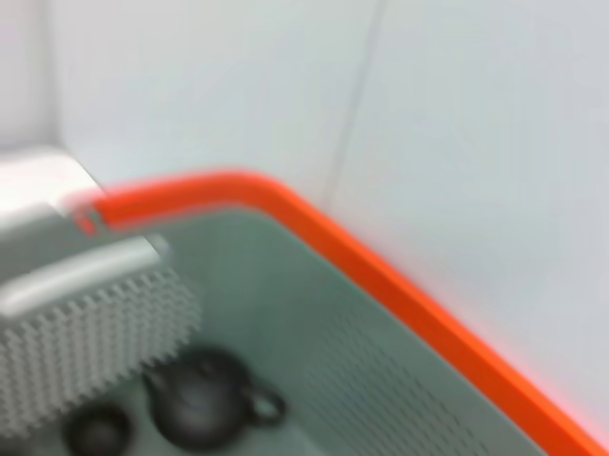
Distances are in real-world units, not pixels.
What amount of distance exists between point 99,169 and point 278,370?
1.116ft

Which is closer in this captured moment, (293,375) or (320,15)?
(320,15)

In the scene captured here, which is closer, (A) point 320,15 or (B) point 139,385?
(A) point 320,15

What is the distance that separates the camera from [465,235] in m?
0.338

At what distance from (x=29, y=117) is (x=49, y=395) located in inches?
15.15

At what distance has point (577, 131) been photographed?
0.278m

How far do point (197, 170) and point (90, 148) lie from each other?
0.662 feet

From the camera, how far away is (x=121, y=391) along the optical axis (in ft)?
1.453

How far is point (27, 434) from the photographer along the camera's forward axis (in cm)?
39.6

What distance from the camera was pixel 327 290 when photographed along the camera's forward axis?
1.279 feet

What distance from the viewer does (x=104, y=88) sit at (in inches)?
22.79

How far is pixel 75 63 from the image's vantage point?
600mm

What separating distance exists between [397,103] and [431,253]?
0.094 m

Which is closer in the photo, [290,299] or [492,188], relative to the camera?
[492,188]

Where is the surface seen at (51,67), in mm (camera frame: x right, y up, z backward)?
(-283, 178, -637)

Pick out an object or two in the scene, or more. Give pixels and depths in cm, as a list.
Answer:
- orange-rimmed bin [401, 284]: 35.5 cm
- dark teapot [205, 408]: 41.4 cm

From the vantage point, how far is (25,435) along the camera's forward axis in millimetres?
395

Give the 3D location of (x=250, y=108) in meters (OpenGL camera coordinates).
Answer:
(-0.045, 0.092, -0.436)
